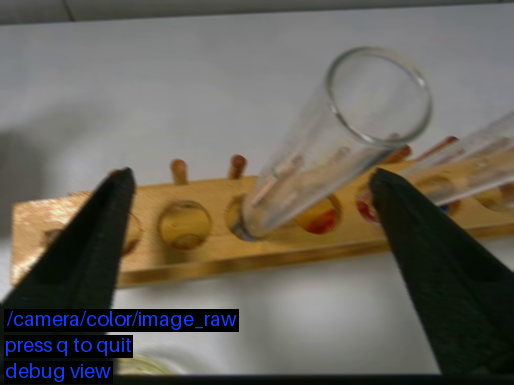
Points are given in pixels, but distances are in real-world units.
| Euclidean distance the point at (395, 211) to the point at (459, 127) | 23.5 cm. |
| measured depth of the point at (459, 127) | 29.9 cm. |
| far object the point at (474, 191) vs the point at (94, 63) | The point at (94, 63). |
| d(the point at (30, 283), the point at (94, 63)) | 24.8 cm. |
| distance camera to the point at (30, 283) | 6.9 cm. |
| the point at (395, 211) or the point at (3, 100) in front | The point at (395, 211). |
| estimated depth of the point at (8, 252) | 21.3 cm. |
